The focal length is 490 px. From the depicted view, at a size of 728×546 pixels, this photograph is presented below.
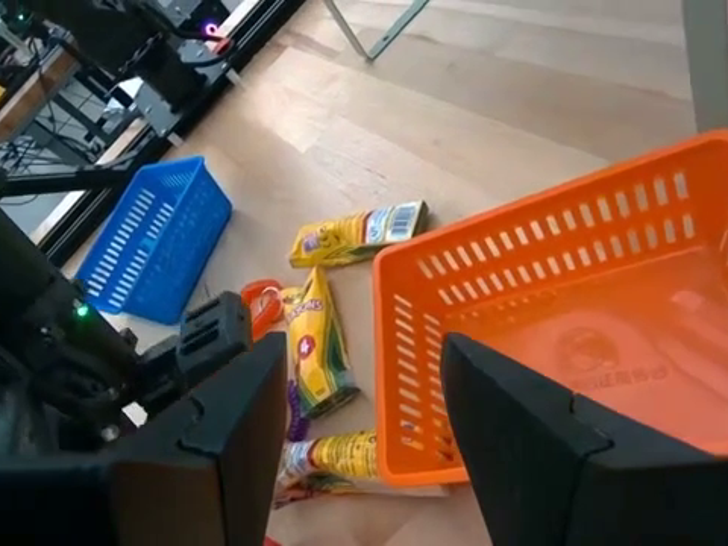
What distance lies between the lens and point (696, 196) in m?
0.211

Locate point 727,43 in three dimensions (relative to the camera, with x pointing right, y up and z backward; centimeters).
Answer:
(13.1, 8.3, -18.8)

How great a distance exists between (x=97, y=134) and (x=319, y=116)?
3.034 metres

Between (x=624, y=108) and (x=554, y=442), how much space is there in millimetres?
278

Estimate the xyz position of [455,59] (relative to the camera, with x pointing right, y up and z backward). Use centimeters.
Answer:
(7.1, 16.8, -39.3)

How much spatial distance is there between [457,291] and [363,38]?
333 millimetres

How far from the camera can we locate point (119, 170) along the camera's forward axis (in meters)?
0.598

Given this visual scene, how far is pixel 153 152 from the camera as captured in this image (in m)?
0.605

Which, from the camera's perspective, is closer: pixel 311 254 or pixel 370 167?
pixel 311 254

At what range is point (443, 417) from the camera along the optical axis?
23.6 cm

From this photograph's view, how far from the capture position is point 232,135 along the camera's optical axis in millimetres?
537

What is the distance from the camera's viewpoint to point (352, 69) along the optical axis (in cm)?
47.0

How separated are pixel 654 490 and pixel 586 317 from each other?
0.202 m

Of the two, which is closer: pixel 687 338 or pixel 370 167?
pixel 687 338

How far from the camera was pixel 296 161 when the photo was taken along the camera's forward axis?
44.1cm

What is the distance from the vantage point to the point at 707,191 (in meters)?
0.207

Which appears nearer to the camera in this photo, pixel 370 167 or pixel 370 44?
pixel 370 167
